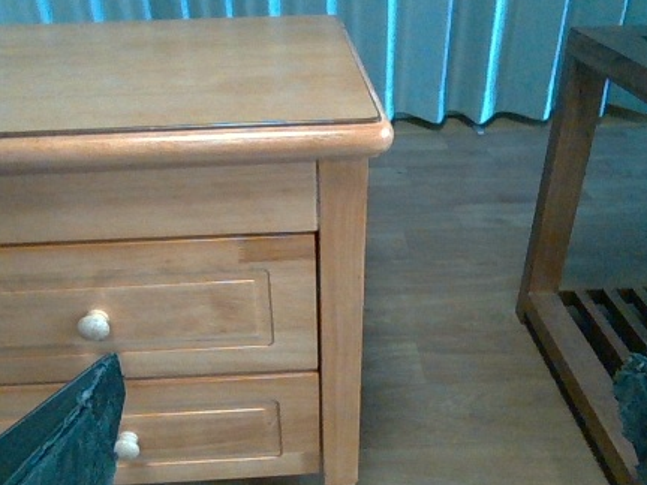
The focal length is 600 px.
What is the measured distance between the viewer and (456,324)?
3.221 ft

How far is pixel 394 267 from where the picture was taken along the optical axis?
3.675 ft

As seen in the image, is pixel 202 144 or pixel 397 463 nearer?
pixel 202 144

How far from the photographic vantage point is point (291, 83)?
504 mm

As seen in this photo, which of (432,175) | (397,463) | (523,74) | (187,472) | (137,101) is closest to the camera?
(137,101)

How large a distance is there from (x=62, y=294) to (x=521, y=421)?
618mm

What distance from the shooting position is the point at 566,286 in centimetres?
106.8

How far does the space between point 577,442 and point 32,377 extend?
2.162 ft

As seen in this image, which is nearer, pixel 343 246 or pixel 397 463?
pixel 343 246

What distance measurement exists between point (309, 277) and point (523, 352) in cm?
55.7

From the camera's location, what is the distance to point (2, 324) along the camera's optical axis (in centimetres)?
49.2

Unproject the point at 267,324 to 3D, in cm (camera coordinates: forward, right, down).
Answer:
(51.3, -4.9, 7.0)

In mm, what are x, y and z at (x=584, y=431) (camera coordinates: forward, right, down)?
(799, 348, 252)

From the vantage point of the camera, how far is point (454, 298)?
104.0cm

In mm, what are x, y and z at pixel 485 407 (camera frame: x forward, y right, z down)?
(832, 225, 230)

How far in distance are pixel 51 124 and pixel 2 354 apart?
21.8cm

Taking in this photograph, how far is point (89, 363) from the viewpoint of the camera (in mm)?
522

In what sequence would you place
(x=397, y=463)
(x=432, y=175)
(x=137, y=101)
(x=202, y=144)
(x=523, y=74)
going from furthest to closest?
1. (x=523, y=74)
2. (x=432, y=175)
3. (x=397, y=463)
4. (x=137, y=101)
5. (x=202, y=144)

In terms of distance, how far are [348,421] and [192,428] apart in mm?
151

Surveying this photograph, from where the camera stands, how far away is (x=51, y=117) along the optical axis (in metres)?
0.435

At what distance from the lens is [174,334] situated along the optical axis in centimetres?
51.1

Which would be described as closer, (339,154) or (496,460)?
(339,154)

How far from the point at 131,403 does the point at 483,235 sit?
844 millimetres
